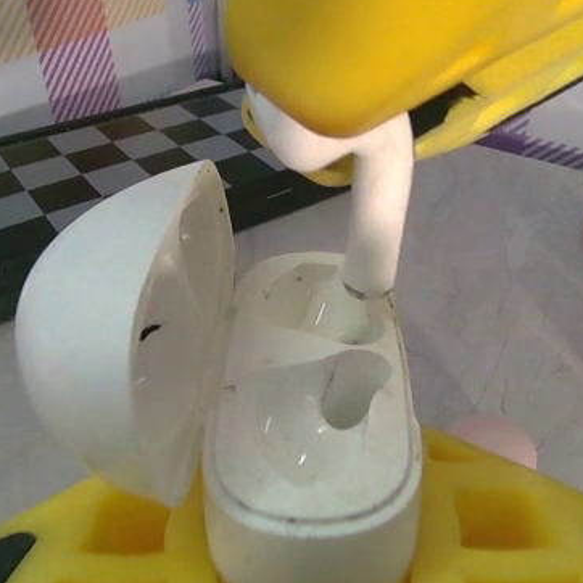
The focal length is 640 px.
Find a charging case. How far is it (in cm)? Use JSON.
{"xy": [166, 369], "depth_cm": 6.1}
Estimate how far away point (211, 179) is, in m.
0.080
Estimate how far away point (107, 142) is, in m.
0.508
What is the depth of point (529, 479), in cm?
6.9
